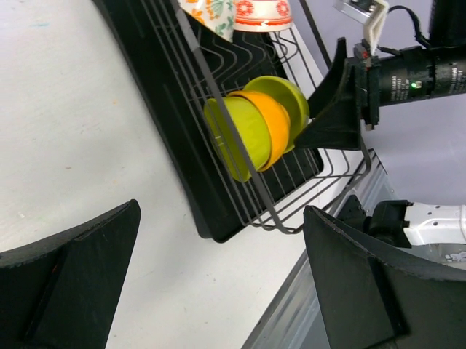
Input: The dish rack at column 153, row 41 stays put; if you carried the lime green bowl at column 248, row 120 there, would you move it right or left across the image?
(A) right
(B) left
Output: B
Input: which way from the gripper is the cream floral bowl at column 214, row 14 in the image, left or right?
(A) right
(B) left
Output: B
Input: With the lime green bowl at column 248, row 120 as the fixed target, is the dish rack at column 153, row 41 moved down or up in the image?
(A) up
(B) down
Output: B
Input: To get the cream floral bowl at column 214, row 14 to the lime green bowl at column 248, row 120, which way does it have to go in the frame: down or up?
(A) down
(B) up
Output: A
